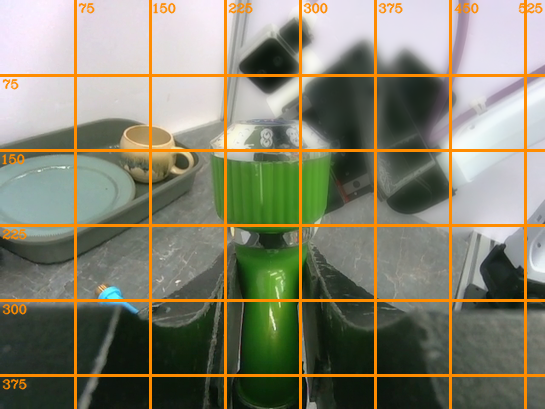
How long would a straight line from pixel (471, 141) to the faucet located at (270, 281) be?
298 mm
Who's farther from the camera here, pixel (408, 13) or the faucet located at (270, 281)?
pixel (408, 13)
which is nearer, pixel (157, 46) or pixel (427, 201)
pixel (427, 201)
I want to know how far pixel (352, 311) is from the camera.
74 mm
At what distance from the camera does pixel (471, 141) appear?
321 mm
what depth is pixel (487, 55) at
624 mm
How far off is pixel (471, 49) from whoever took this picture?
634 mm
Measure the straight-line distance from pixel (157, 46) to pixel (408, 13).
524 mm
